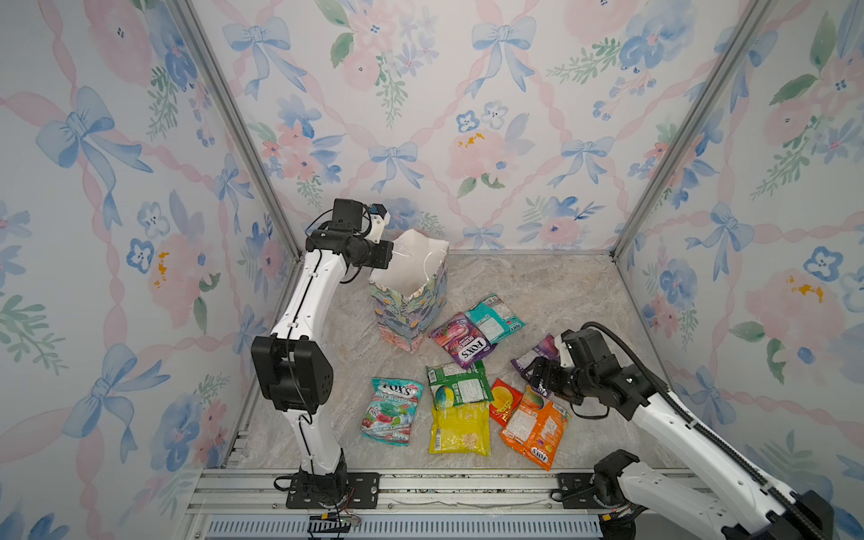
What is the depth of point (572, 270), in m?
1.19
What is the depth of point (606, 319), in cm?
105.7
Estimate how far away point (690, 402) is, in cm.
91.2
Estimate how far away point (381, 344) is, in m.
0.99
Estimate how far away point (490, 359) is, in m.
0.97
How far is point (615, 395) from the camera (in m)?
0.54
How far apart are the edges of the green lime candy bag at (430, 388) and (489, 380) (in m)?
0.16
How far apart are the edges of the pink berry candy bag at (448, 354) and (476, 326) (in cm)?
12.4
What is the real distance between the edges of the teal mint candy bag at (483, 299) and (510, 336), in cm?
15.2
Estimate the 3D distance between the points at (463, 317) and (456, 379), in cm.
20.8
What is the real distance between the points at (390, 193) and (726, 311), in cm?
95.6
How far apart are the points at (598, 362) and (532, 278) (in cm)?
58.9
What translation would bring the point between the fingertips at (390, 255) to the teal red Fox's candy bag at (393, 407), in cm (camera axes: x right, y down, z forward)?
1.1, 38.4, -3.4
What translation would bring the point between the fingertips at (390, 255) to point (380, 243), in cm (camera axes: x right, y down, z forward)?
-1.0, -1.8, -10.3
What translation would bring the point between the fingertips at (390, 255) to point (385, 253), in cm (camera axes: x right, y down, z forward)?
0.3, 0.4, -10.9
